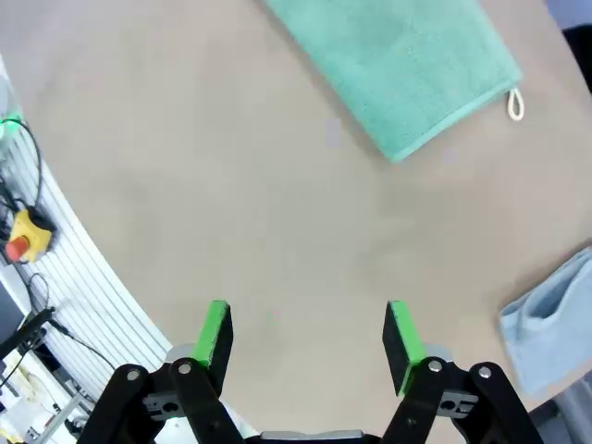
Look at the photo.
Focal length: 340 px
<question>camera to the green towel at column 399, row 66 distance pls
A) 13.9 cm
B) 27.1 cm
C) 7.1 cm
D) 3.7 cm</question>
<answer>B</answer>
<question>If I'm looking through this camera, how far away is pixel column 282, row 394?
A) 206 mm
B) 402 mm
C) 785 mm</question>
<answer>B</answer>
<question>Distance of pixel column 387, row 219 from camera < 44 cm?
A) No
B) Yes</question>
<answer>B</answer>
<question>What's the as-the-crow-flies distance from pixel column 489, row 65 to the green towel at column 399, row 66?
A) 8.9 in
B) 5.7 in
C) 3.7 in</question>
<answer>C</answer>
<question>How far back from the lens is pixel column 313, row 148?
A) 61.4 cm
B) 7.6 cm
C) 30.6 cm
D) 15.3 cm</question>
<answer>C</answer>
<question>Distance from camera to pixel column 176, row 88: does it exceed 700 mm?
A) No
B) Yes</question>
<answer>A</answer>
